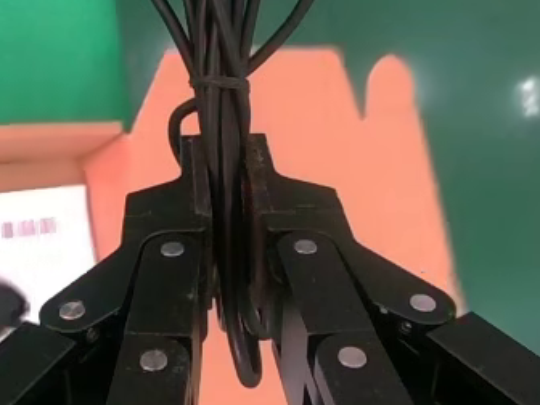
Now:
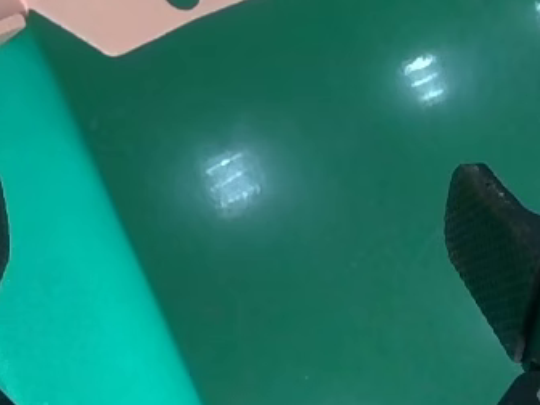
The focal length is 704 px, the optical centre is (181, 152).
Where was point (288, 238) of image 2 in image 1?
out of view
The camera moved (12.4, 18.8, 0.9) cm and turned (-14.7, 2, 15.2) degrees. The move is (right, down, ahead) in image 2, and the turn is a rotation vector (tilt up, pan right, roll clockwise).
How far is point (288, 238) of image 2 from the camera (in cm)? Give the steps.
Same point in image 1: out of view, so can't triangulate
Depth by eye: about 49.6 cm
